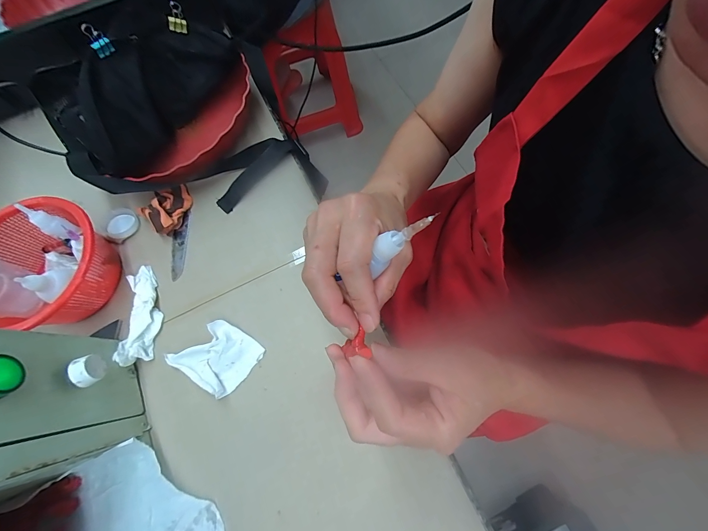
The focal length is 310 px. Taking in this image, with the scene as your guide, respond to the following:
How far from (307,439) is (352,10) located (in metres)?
1.354

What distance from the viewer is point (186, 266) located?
1.242 feet

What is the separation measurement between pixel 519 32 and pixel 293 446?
0.397 meters

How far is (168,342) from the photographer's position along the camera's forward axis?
0.351m

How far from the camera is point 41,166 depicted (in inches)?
20.01

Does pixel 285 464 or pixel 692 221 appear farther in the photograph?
pixel 285 464

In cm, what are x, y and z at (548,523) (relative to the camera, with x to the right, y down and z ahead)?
(47.8, 63.1, 75.3)

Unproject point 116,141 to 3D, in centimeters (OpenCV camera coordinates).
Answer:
(-27.8, -14.5, 35.8)

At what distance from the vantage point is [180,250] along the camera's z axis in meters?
0.386

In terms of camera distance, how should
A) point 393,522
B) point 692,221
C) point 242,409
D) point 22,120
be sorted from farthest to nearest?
point 22,120, point 242,409, point 393,522, point 692,221

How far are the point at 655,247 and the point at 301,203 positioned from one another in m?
0.334

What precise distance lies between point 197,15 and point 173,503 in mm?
896

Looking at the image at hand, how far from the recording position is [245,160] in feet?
1.341

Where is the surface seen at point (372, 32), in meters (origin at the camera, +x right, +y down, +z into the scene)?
(0.080, -1.004, 1.320)

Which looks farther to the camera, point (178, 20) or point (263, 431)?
point (178, 20)

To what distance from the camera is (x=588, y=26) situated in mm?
159

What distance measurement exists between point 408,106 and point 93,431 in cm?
144.7

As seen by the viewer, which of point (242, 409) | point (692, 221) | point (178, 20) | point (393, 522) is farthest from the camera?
point (178, 20)

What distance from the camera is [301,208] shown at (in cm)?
39.4

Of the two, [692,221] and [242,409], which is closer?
[692,221]

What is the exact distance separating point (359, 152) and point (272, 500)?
132.4 centimetres

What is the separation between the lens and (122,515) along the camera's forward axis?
0.926ft

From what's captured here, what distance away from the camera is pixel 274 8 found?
79.3 cm
